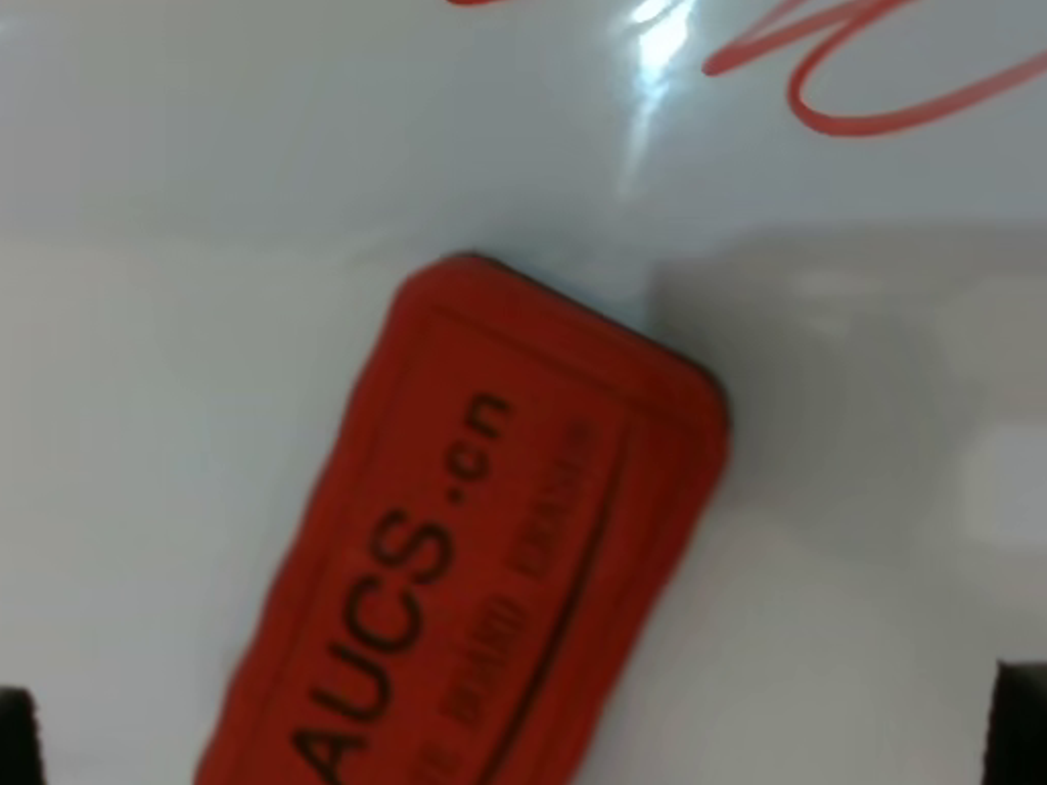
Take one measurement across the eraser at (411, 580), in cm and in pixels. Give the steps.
Actual size ~ 6.0 cm
Opposite edges: (300, 527), (616, 677)
Size in pixels = sqrt((616 - 300)**2 + (677 - 527)**2) = 350 px
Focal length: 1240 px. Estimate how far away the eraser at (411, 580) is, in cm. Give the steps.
Depth = focal length * actual size / size in pixels = 1240 * 6.0 / 350 = 21.3 cm
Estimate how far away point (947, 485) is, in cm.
21.5
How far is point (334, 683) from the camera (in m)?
0.215
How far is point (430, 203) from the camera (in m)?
0.217
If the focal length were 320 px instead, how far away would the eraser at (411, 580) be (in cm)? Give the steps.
Depth = focal length * actual size / size in pixels = 320 * 6.0 / 350 = 5.5 cm
